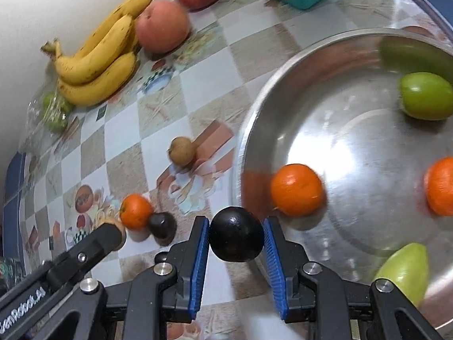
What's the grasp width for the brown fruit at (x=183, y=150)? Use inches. around 0.9 in
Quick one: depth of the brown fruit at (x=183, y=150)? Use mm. around 210 mm
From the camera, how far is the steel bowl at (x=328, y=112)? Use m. around 0.183 m
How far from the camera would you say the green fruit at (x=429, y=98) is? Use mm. around 126 mm
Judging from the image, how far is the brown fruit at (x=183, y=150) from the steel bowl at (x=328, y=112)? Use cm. around 12.7 cm
